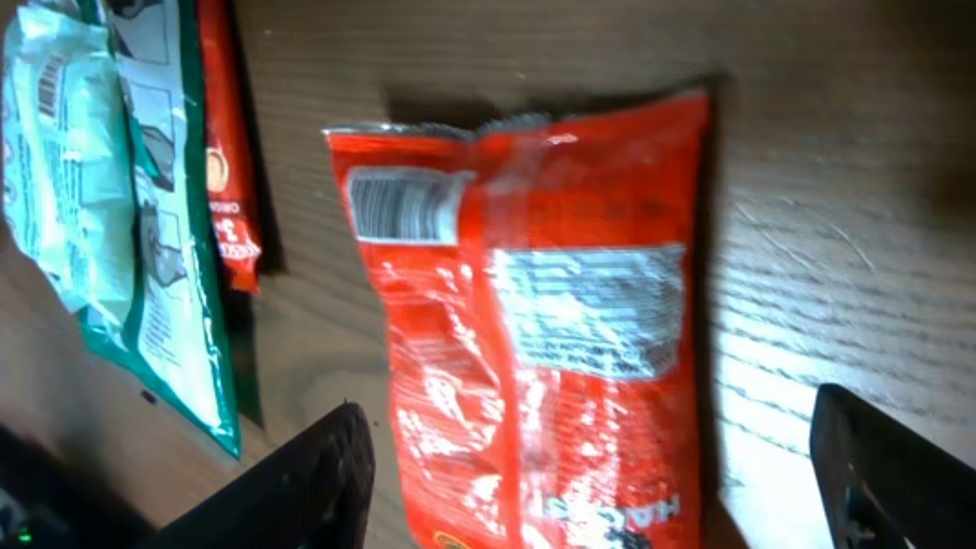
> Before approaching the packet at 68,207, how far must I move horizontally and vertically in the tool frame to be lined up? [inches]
It's 8.4 in left and 0.9 in down.
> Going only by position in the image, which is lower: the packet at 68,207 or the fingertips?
The fingertips are lower in the image.
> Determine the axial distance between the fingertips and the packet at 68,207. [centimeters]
15.2 cm ahead.
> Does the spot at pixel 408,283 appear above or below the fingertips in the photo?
In the photo, the spot at pixel 408,283 is above the fingertips.
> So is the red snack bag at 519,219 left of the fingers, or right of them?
Should be left.
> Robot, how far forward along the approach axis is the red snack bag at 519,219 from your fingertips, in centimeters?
Roughly 5.1 cm.
